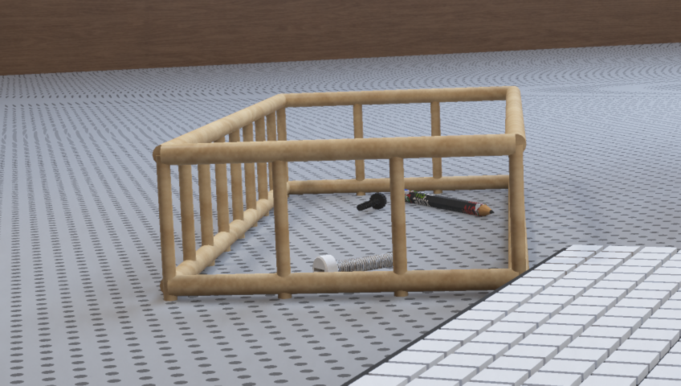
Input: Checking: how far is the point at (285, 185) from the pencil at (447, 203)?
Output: Around 31.2 centimetres
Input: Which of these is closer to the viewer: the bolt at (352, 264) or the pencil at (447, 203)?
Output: The bolt
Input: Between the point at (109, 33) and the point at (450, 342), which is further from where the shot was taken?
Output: The point at (109, 33)
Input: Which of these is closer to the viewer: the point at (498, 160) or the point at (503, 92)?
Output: The point at (503, 92)
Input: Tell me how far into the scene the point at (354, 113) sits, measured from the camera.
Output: Around 115.8 centimetres
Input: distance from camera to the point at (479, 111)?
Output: Around 197.3 centimetres
